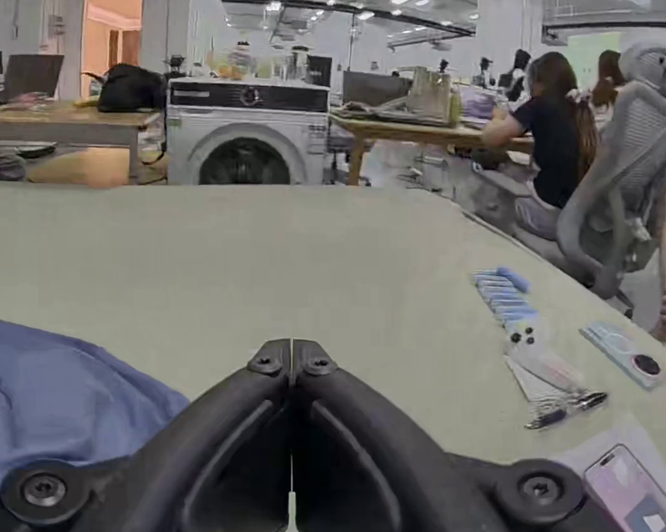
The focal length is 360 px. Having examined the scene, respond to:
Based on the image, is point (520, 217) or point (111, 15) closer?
point (520, 217)

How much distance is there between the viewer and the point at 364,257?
2.112ft

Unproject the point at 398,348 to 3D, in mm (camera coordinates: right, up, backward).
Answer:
(81, -103, -438)

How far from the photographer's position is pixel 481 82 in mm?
4353

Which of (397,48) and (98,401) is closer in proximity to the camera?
(98,401)

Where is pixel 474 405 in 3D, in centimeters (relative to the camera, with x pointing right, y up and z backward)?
(15.4, -15.6, -36.2)

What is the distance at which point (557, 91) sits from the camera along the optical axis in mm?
1082

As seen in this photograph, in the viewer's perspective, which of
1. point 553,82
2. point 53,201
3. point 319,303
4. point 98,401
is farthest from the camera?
point 553,82

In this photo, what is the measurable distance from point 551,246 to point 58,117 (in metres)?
1.676

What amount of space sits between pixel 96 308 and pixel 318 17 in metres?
8.181

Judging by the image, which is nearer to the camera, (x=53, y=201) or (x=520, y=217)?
(x=53, y=201)

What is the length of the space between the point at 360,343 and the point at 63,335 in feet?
1.138

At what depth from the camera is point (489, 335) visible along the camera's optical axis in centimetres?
47.5

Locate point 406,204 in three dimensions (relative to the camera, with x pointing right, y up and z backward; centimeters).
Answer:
(19.8, 15.9, -94.5)

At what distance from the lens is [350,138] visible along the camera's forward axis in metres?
1.343

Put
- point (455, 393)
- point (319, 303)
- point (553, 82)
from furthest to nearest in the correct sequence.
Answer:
point (553, 82) > point (319, 303) > point (455, 393)

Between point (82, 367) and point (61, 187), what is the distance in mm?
738

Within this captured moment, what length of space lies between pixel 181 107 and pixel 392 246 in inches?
34.98

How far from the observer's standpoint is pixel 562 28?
5.240 metres

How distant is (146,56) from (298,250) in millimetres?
5932

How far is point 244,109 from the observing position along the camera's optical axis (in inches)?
44.11

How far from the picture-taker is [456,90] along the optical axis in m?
1.279

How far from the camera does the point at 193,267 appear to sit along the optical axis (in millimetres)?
537
